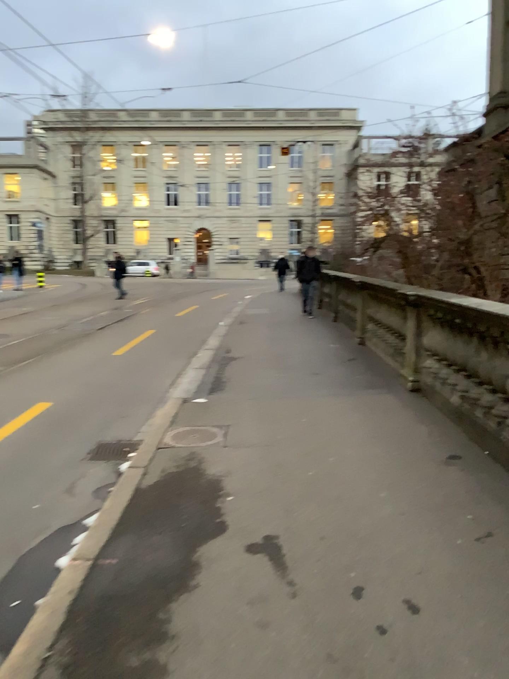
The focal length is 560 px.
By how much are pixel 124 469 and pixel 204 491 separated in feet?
2.54

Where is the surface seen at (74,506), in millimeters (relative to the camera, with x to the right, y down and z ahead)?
(-1149, 1119, 3598)

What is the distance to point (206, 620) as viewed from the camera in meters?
2.33

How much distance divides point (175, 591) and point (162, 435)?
2.30m

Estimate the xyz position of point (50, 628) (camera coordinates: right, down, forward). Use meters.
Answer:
(-0.84, 1.23, 2.32)

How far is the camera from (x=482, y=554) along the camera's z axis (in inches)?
109

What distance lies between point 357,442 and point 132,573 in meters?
2.23

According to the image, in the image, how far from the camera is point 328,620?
2.31m

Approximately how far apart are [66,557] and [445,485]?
2.31m

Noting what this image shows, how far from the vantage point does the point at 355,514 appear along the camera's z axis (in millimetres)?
3234

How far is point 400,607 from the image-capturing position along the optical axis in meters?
2.38

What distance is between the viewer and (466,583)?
2.53m

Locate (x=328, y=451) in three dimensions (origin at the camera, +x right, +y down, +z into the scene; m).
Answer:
(0.57, 0.90, 4.26)

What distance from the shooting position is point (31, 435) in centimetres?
492

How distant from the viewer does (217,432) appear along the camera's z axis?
15.6 ft

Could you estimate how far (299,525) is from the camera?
313 centimetres
